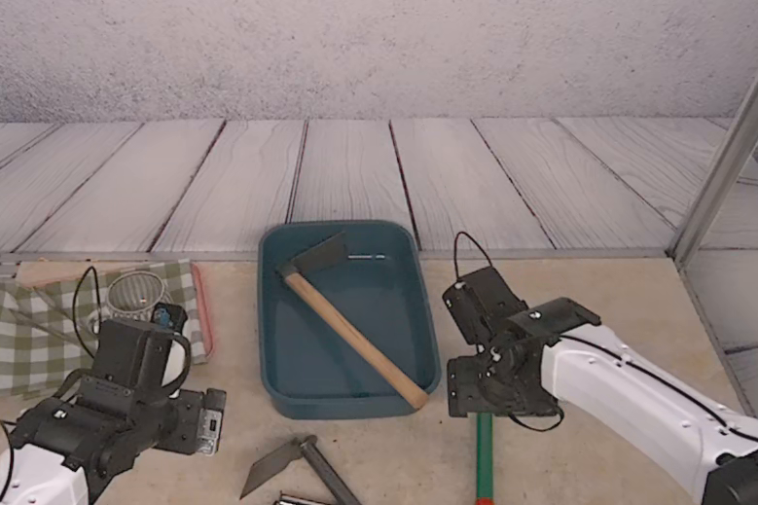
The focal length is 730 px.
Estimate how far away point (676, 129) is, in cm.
109.3
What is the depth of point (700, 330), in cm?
114.7
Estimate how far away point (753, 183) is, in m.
1.087
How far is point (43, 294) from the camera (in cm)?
115.7
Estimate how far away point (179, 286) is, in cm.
118.2
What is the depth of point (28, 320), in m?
1.134
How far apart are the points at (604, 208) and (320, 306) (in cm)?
50.7
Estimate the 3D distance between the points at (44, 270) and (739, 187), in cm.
111.4
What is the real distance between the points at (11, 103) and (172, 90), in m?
0.234
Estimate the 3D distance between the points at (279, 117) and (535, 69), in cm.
36.5
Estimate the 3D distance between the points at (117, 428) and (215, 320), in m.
0.575
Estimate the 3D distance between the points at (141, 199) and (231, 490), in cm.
50.3
